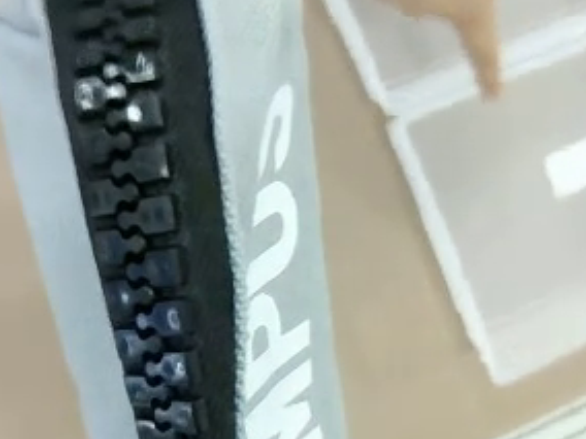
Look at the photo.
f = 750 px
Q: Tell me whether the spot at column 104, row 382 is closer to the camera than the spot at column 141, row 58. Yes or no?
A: no
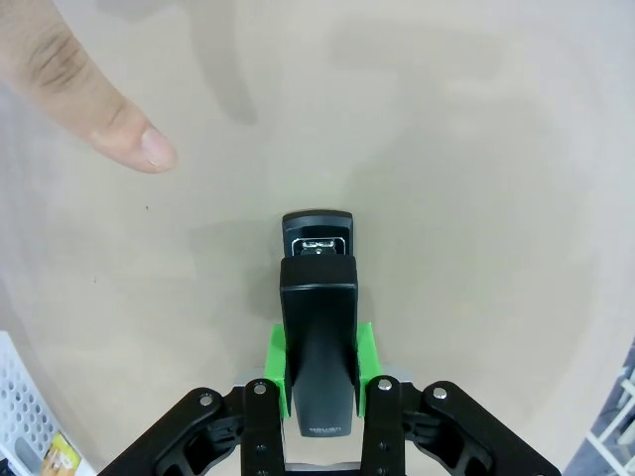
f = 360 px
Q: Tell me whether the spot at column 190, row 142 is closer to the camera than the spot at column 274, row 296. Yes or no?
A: yes
